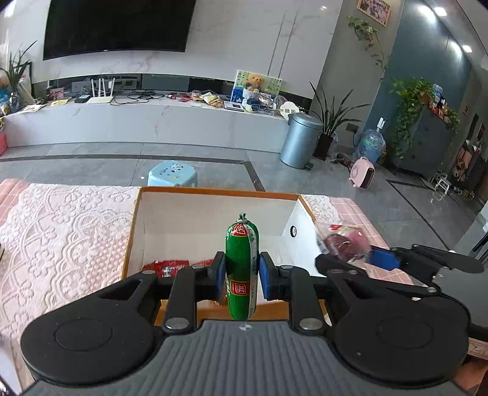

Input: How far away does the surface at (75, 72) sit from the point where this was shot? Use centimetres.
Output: 121.3 centimeters
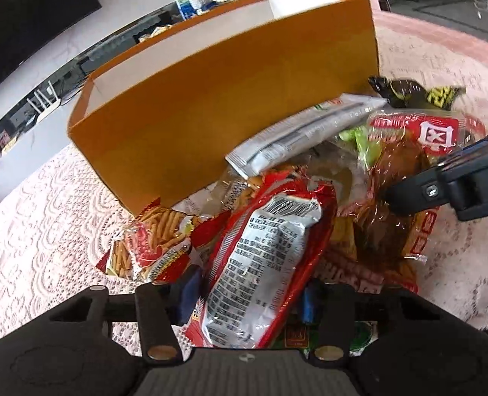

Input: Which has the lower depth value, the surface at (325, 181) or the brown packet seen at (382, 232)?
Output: the brown packet seen at (382, 232)
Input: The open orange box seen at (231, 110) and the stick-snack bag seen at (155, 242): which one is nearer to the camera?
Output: the stick-snack bag
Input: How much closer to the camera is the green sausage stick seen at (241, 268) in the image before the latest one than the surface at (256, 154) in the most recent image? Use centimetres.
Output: 8.1 centimeters
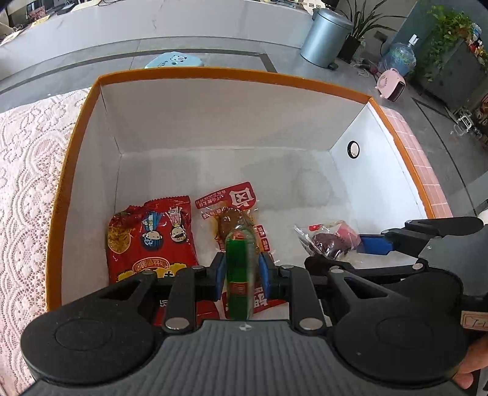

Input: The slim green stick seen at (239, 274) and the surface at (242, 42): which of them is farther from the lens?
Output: the surface at (242, 42)
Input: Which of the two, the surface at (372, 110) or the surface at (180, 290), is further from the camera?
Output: the surface at (372, 110)
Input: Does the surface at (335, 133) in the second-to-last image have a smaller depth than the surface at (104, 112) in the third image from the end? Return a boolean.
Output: true
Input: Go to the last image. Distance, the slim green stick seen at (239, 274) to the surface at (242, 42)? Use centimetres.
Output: 155.4 centimeters
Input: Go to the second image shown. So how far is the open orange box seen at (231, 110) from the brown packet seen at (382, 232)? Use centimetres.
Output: 15.0 centimeters
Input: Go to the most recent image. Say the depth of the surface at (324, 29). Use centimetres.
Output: 104.9 centimeters
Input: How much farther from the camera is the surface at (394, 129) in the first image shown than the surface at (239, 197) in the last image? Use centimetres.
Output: 194.4 centimeters
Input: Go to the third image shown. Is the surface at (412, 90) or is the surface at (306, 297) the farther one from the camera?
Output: the surface at (412, 90)
